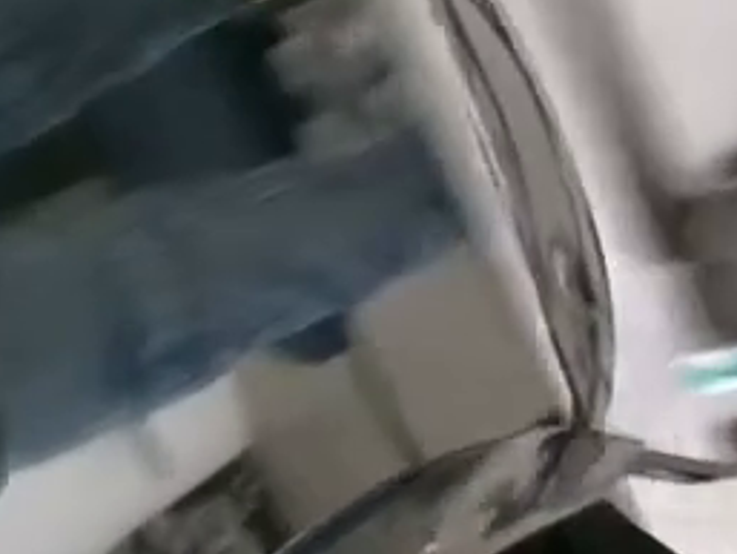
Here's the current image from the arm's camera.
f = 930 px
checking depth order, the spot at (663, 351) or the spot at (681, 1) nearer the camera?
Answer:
It looks like the spot at (681, 1) is nearer.
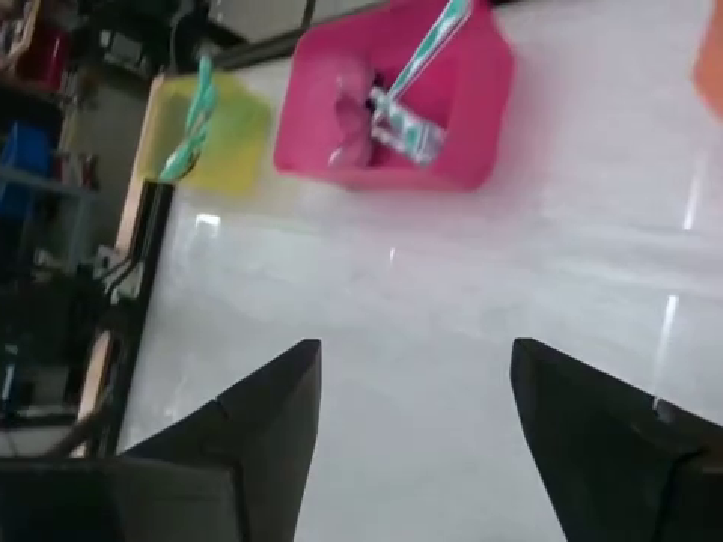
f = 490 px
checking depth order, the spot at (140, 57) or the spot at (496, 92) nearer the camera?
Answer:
It looks like the spot at (496, 92) is nearer.
